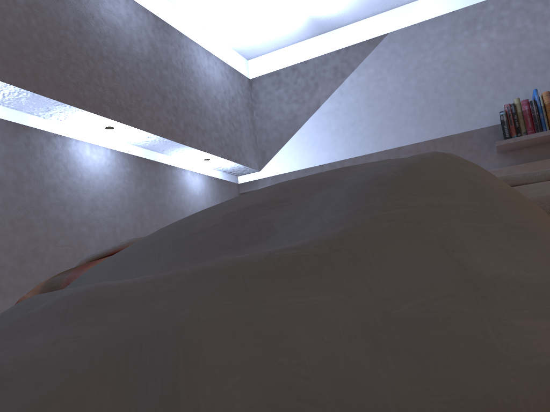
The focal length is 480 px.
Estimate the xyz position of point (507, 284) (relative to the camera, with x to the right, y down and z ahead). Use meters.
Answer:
(0.13, 0.04, 0.26)

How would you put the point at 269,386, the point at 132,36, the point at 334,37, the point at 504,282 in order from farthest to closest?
the point at 334,37
the point at 132,36
the point at 504,282
the point at 269,386

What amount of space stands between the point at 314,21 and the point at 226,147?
3.93 ft

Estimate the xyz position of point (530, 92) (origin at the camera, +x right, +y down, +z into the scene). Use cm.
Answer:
(169, -76, 316)

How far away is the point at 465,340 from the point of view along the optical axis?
9.2 inches

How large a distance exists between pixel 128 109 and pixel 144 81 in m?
0.27

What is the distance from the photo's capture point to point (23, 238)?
7.22ft

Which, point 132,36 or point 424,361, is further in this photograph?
point 132,36

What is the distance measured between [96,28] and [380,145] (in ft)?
6.83

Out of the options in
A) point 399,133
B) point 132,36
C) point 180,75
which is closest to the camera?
point 132,36

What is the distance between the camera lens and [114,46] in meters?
2.66

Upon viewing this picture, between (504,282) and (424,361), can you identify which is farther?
(504,282)

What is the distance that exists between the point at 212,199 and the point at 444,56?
2.01 m

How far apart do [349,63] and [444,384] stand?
12.4 ft

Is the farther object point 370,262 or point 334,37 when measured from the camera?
point 334,37

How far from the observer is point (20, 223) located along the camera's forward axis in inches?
86.6

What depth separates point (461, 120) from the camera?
3333 mm

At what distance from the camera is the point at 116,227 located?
2735 millimetres

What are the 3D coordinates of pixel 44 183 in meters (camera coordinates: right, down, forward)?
(-1.14, -0.11, 2.36)

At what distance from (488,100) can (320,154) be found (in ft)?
4.12

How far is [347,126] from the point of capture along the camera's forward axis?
3.71 meters

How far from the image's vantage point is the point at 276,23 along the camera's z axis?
3.66 meters

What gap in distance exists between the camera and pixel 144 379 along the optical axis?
0.71 feet
